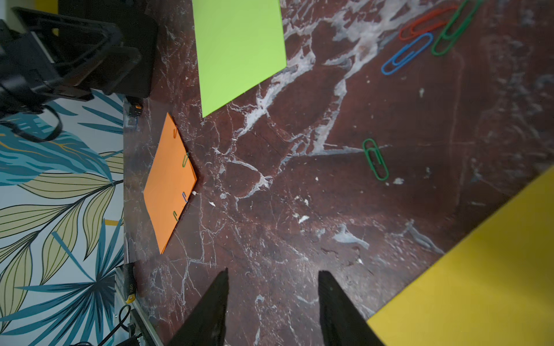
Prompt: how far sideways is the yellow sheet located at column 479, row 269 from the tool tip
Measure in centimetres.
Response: Right 10.8 centimetres.

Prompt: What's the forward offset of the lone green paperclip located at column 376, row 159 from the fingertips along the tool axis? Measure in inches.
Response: Approximately 2.4 inches.

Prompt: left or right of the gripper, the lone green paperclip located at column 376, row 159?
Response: Right.

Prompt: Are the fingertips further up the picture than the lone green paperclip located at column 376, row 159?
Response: No.

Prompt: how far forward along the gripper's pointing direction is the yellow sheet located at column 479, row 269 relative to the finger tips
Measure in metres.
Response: Approximately 0.007 metres.

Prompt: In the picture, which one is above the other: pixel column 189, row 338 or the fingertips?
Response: The fingertips.

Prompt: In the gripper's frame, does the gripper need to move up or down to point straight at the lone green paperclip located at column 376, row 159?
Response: Up.

